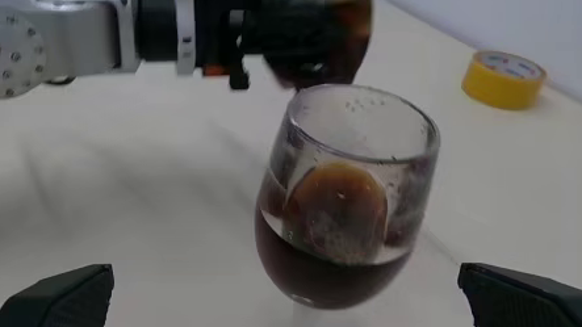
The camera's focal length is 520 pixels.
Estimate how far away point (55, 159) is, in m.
0.461
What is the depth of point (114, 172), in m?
0.457
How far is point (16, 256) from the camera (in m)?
0.368
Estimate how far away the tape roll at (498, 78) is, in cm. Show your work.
Actual size ≈ 9.0 cm
Endpoints: (469, 68), (538, 93)
Size in the image = √((538 − 469)² + (93 − 68)²) = 73 px
Distance = focal length × actual size / size in the image = 520 × 9.0 / 73 = 64.1 cm
